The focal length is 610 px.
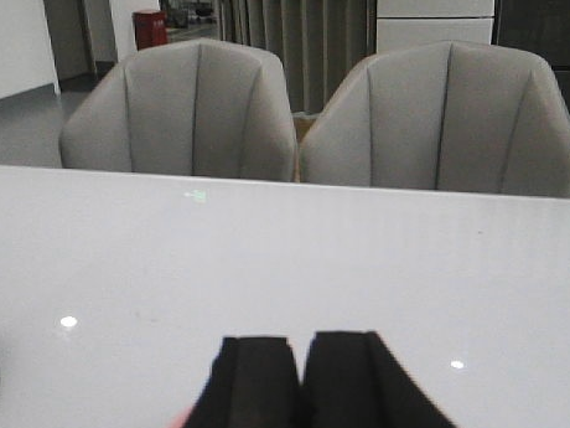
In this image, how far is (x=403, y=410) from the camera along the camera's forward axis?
0.294 ft

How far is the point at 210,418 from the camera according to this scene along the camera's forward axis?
91mm

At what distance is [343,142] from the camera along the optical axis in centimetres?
113.1

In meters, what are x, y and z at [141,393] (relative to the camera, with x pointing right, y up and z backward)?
(-0.115, -0.145, -0.495)

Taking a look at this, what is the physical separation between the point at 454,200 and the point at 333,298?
310 mm

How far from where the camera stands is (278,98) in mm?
1165

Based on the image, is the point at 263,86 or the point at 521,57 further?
the point at 263,86

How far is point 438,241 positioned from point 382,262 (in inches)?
3.50

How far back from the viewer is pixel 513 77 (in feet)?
3.521

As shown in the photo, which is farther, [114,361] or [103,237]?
[103,237]

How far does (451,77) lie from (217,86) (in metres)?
0.457

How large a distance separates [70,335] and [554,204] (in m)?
0.625

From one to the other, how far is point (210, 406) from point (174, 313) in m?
0.526

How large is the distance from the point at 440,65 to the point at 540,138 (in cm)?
24.2

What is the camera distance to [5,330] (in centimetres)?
58.4

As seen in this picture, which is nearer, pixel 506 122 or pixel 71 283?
pixel 71 283

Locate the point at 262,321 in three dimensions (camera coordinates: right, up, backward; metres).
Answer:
(-0.022, -0.104, -0.586)

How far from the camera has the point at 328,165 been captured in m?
1.120

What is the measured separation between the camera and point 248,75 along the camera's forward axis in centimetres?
120.6

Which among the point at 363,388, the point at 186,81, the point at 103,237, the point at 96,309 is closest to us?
the point at 363,388

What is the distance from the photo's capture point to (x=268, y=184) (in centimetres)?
94.1

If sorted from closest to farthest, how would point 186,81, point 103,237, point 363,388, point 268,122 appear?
1. point 363,388
2. point 103,237
3. point 268,122
4. point 186,81

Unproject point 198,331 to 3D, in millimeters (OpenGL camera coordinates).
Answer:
(-81, -110, -573)
